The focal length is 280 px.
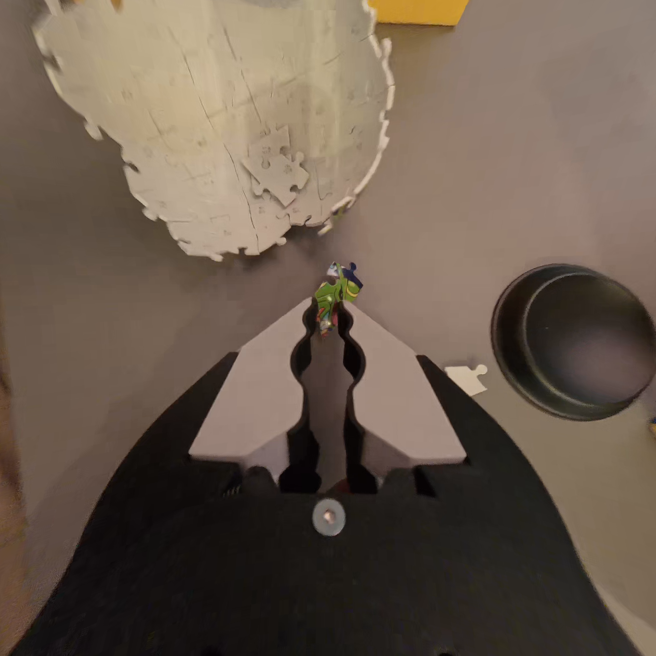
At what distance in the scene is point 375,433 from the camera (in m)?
0.069

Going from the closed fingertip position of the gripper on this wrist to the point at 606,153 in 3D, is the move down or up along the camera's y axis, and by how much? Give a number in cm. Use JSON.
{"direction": "up", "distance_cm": 10.0}

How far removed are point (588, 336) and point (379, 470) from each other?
0.153m

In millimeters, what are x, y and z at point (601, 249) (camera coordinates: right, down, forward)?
(169, -48, 170)

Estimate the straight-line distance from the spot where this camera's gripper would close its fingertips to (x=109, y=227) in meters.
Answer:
0.146

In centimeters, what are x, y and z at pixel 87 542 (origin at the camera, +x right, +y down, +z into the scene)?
(-4.3, 3.8, 4.9)

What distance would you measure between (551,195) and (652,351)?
0.106 metres

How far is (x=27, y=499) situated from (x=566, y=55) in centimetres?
43.4

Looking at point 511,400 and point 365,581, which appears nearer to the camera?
point 365,581

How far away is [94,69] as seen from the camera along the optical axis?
0.117 meters

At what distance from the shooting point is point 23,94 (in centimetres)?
18.3

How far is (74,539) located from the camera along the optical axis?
146 millimetres

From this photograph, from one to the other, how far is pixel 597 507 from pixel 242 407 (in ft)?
0.643

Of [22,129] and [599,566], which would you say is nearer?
[599,566]

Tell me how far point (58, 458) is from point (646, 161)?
40.0cm

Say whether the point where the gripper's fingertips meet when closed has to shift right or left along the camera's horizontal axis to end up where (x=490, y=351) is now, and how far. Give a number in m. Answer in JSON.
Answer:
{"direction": "right", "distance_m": 0.094}

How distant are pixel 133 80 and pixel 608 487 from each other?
31.7cm

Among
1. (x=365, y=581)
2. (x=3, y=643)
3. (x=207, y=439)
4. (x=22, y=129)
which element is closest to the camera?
(x=365, y=581)

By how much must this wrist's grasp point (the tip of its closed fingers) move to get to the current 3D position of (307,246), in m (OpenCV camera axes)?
(-0.013, -0.036, 0.018)

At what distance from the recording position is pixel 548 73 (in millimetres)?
189

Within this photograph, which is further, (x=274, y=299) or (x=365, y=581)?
(x=274, y=299)

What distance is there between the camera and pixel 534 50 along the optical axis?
19.2cm

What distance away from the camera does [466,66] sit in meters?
0.190

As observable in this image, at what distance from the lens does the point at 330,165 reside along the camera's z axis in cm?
15.7

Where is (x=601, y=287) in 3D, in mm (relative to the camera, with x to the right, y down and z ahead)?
(152, -23, 153)

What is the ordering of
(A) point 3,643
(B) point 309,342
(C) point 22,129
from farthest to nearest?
(C) point 22,129, (A) point 3,643, (B) point 309,342

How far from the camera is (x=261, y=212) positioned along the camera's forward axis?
17.0 centimetres
